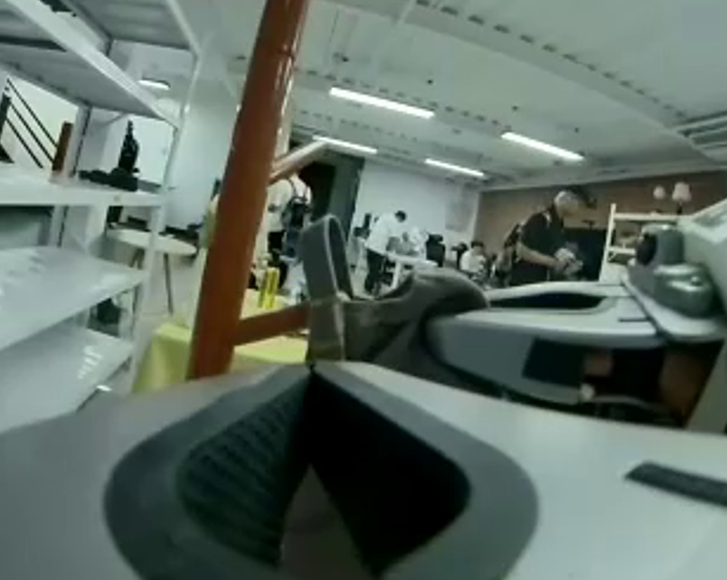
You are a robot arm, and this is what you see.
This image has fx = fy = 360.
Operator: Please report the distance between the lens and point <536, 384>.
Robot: about 14.6 centimeters
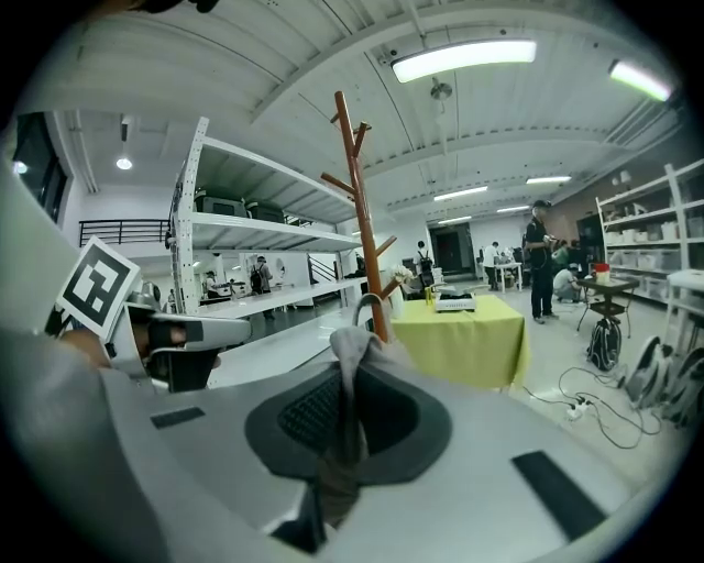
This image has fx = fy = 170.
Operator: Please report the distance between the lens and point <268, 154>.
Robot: about 168.8 centimeters
